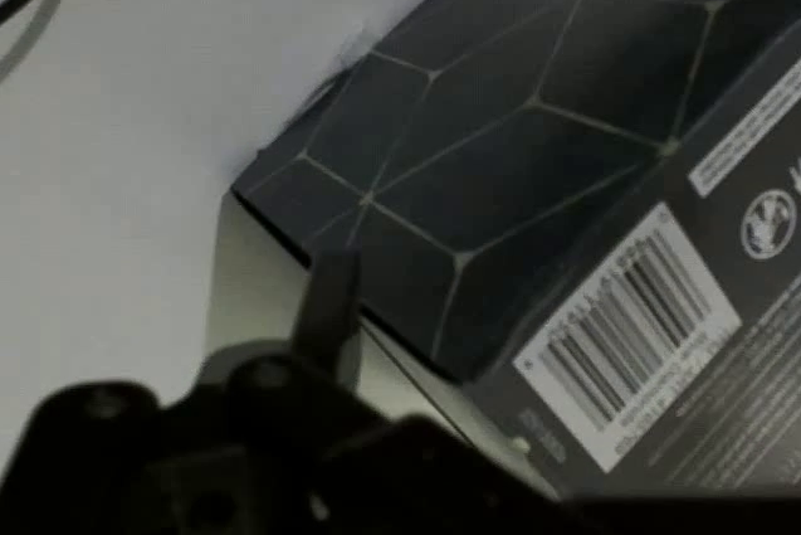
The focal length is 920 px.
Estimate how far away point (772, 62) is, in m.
0.170
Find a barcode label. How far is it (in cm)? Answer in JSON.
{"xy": [643, 325], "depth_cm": 17.1}
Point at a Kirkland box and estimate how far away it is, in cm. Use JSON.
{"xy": [615, 161], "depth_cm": 17.1}
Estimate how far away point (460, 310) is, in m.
0.165
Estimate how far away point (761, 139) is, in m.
0.173
